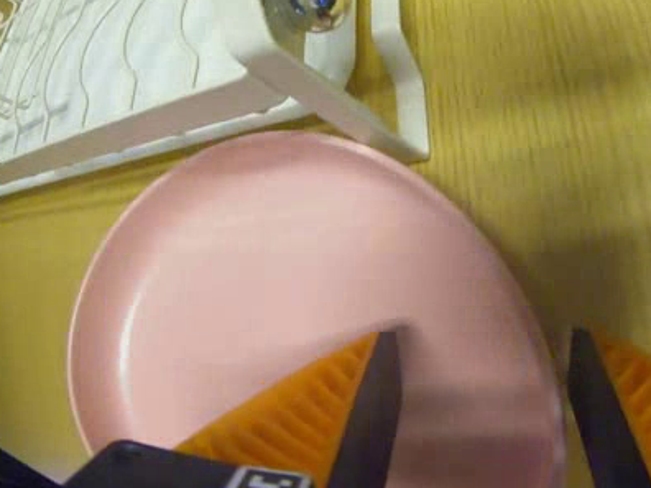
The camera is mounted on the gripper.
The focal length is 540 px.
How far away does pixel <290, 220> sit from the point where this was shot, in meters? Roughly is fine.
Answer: 0.19
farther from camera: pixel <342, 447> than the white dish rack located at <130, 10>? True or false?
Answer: false
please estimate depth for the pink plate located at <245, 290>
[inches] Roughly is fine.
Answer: 8
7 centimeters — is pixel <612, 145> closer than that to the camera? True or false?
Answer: false
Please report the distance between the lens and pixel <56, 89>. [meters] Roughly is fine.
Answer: 0.33
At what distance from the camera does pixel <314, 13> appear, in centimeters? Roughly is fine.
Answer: 12
